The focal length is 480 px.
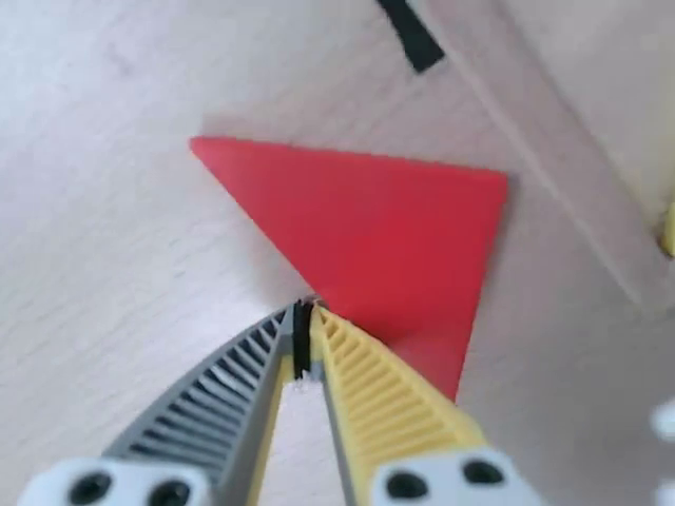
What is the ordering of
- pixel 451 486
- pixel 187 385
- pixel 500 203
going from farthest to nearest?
pixel 500 203 > pixel 187 385 > pixel 451 486

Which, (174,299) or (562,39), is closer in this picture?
(562,39)

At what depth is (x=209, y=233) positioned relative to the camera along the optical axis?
0.119 m

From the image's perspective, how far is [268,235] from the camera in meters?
0.120

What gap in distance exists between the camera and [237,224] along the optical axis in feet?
0.388

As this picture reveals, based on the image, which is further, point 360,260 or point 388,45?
point 360,260

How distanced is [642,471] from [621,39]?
119mm

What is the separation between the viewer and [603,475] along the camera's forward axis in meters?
0.139

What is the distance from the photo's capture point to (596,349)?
0.409 feet

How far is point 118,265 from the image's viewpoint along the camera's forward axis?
0.404 feet

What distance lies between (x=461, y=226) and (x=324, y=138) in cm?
4.0

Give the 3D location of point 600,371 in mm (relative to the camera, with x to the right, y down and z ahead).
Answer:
(72, 33, 127)

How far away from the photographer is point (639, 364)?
12.6 cm

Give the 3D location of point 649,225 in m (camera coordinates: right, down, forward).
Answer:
(0.077, -0.005, 0.114)

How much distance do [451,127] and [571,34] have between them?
30 mm

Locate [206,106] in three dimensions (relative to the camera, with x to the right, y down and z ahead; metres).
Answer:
(-0.027, -0.032, 0.108)

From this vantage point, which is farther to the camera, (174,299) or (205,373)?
(174,299)

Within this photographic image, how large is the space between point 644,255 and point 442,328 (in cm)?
5.2

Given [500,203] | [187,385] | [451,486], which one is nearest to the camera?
[451,486]

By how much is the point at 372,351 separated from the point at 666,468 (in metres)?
0.102

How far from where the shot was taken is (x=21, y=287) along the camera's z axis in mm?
128

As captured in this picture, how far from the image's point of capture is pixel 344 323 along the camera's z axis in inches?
4.60

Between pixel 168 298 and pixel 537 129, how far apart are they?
3.89 inches
